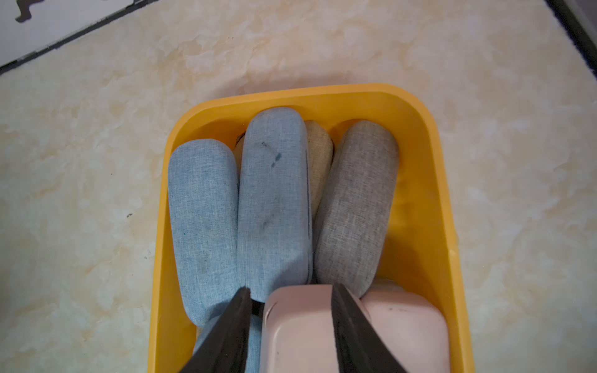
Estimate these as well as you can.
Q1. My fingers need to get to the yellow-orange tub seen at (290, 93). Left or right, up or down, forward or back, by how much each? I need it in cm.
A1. The yellow-orange tub seen at (290, 93) is 0.3cm to the left, 6.8cm up and 15.8cm forward.

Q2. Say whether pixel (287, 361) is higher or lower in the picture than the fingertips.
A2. In the picture, pixel (287, 361) appears lower than the fingertips.

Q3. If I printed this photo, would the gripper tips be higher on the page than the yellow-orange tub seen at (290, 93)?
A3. No.

